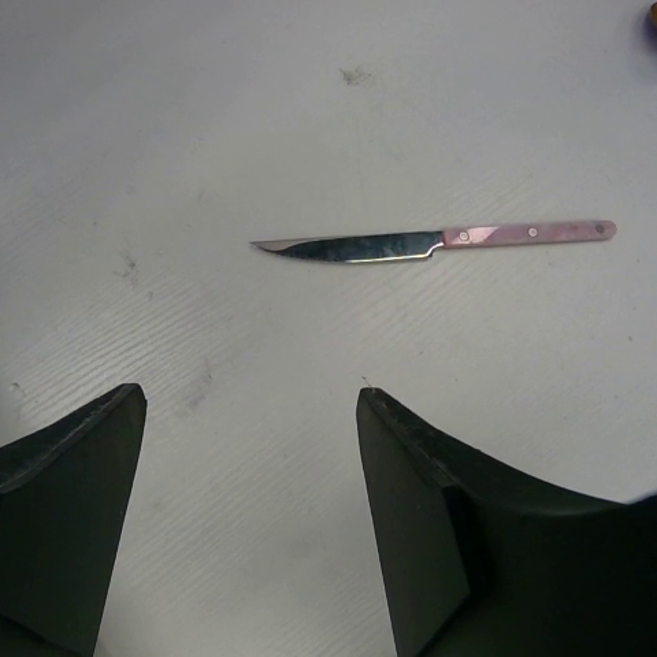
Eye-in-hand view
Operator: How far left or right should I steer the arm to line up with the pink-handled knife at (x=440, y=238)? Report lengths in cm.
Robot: 11.2 centimeters right to line up with the pink-handled knife at (x=440, y=238).
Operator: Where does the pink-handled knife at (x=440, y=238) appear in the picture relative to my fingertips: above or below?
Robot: In the picture, the pink-handled knife at (x=440, y=238) is above the fingertips.
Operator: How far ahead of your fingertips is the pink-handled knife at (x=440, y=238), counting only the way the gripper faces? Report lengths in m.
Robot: About 0.180 meters along the axis.
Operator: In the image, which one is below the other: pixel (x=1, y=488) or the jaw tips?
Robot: Pixel (x=1, y=488) appears below the jaw tips in the image.
